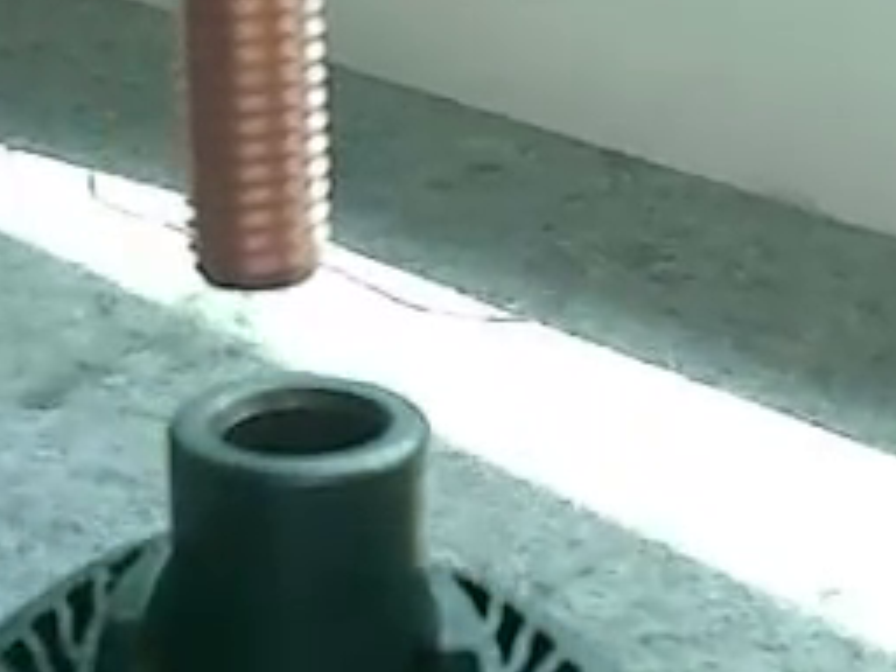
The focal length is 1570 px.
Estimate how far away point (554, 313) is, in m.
0.440
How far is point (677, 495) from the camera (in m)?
0.370
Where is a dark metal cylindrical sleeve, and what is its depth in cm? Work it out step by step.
Position in the image: (295, 621)
Opposite edges: (155, 645), (432, 645)
Apparent span = 432 - 155 = 277 px
True span ≈ 2.0 cm
Depth = focal length × true span / apparent span = 1570 × 2.0 / 277 = 11.3 cm
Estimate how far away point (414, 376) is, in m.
0.407
